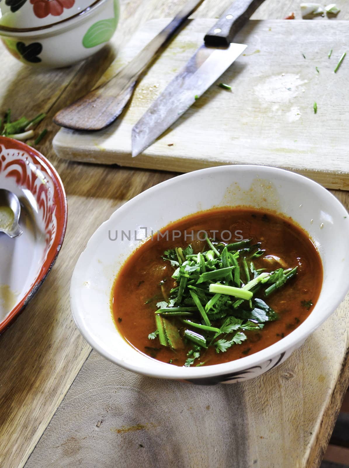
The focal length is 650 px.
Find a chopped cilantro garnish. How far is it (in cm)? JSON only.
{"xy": [215, 297], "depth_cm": 38.4}
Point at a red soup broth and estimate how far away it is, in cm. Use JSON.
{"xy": [158, 279], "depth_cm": 42.4}
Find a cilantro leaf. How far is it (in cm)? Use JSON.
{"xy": [259, 312], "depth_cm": 38.6}
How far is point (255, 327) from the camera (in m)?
0.381
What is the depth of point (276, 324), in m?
0.382
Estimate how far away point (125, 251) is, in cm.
43.2
